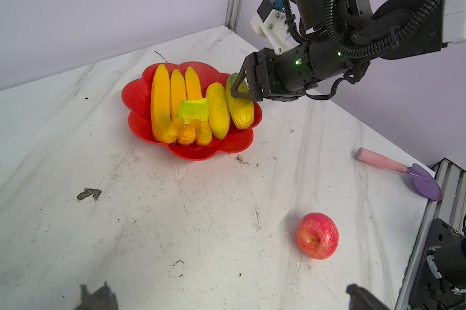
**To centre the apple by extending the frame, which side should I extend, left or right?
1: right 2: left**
1

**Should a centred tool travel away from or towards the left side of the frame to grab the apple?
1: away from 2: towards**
1

